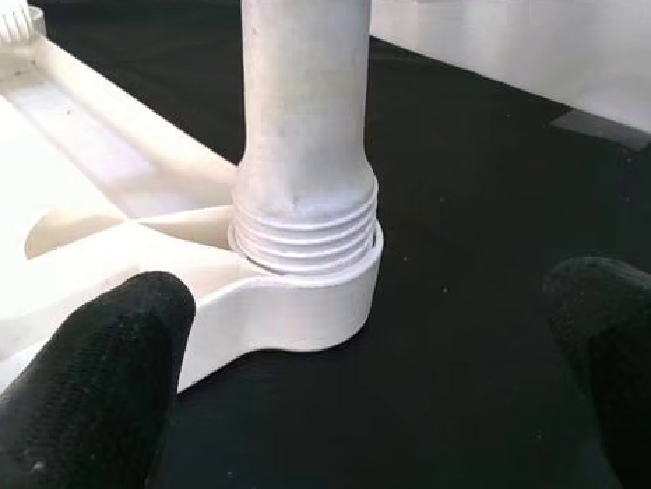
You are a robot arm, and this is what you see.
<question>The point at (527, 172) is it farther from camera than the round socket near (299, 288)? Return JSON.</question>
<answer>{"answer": true}</answer>
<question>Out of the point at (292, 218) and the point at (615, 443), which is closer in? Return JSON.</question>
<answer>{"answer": "point at (615, 443)"}</answer>
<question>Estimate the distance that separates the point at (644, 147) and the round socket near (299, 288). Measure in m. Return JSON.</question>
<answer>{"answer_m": 0.305}</answer>
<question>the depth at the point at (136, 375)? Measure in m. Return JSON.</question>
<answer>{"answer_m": 0.075}</answer>
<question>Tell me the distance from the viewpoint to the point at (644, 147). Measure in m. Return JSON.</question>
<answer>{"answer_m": 0.395}</answer>
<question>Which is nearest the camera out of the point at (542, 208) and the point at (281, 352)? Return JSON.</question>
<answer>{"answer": "point at (281, 352)"}</answer>
